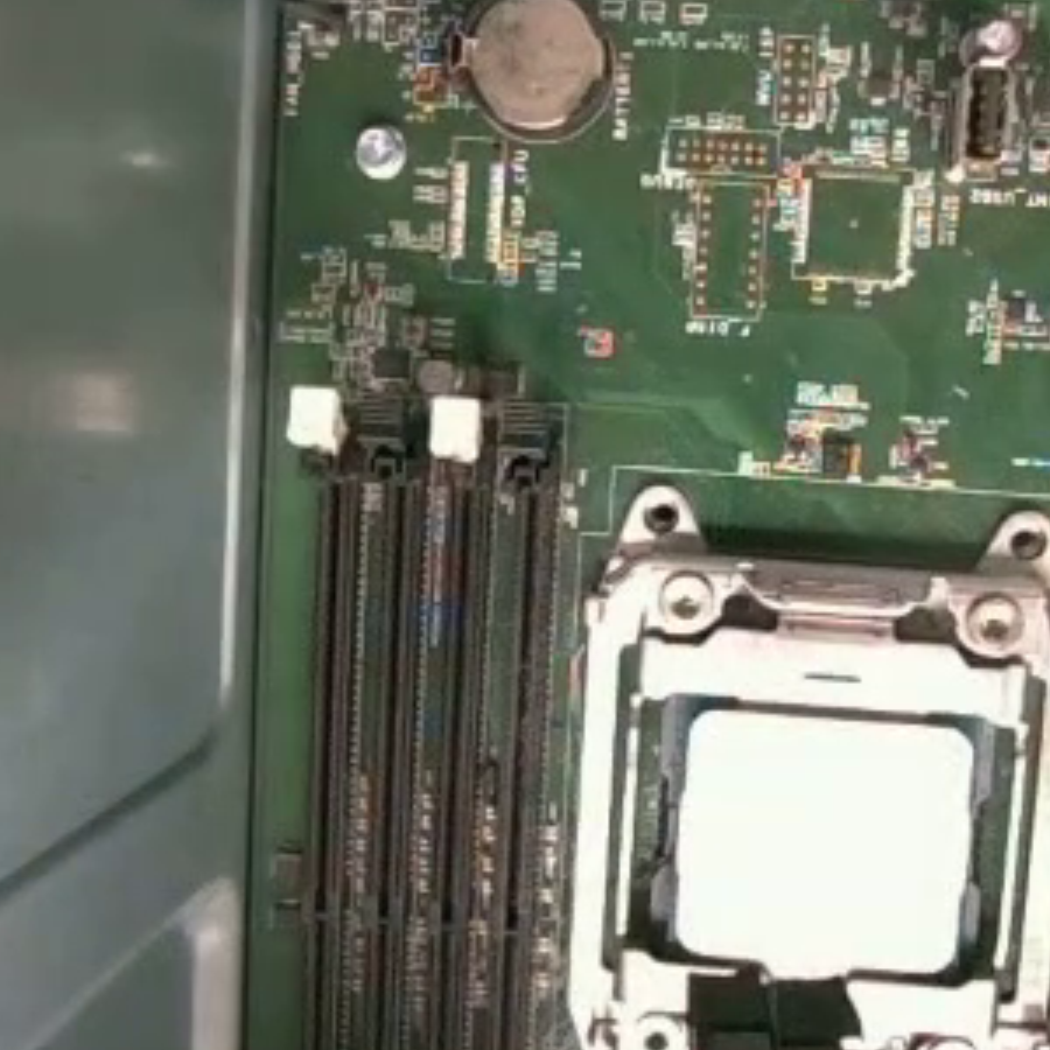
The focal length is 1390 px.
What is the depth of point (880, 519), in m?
0.215
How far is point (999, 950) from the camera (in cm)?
21.7
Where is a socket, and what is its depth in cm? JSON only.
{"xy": [820, 600], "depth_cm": 21.1}
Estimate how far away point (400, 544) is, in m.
0.216
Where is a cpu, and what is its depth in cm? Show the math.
Pixel: (827, 838)
Opposite edges: (672, 838), (969, 854)
Size in pixels = √((969 - 672)² + (854 - 838)²) = 297 px
Real size ≈ 4.6 cm
Distance = focal length × real size / size in pixels = 1390 × 4.6 / 297 = 21.5 cm
